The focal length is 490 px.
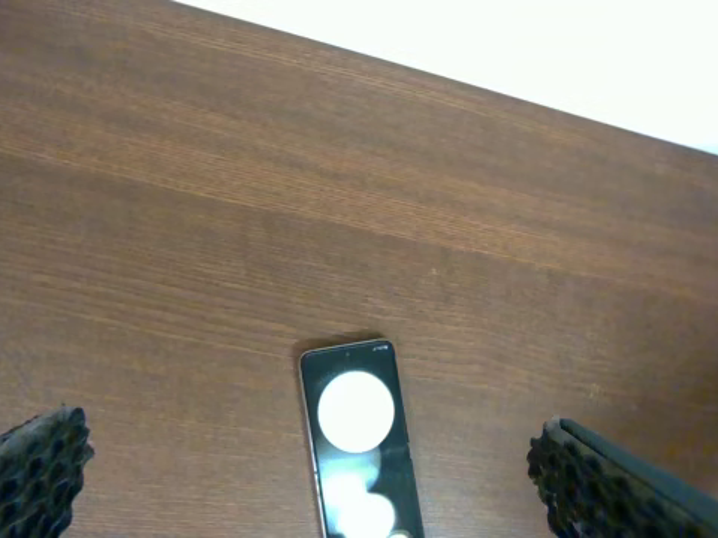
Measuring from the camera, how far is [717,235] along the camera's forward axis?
1.585 ft

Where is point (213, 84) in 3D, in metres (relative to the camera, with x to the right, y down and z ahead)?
(-0.112, -0.141, 0.364)

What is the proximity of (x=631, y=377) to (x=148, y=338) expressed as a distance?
1.293 feet

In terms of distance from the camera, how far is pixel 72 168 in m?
0.33

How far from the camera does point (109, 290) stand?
32.0 centimetres

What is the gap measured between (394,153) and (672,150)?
11.16 inches

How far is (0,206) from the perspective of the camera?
1.010 ft

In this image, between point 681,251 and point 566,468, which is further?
point 681,251

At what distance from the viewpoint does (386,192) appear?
1.283ft

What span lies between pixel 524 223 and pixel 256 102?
24.3cm

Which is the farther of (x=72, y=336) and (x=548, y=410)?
(x=548, y=410)

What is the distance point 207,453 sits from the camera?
0.32 meters

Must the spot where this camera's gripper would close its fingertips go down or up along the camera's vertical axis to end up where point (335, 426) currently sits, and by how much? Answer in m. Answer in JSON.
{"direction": "down", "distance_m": 0.078}

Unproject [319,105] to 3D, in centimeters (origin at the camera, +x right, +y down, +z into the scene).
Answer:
(-3.2, -13.1, 38.6)

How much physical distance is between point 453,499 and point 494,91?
339 mm

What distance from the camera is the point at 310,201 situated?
37.2 cm

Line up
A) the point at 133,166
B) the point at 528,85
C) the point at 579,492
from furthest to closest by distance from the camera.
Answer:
1. the point at 528,85
2. the point at 133,166
3. the point at 579,492

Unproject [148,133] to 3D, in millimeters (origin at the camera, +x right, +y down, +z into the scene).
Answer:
(-154, -99, 344)

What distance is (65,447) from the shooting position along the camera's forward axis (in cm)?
8.3

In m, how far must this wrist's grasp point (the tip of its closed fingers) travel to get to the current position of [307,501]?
0.28

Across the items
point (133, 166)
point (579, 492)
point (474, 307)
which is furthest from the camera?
point (474, 307)

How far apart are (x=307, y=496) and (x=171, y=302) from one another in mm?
166

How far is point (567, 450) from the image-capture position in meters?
0.09

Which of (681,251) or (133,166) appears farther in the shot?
(681,251)

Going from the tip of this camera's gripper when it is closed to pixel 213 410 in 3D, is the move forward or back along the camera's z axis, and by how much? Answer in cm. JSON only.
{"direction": "forward", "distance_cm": 23.3}

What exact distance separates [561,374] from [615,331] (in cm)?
6.7

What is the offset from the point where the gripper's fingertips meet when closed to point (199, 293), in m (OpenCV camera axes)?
(-0.105, -0.016, 0.243)
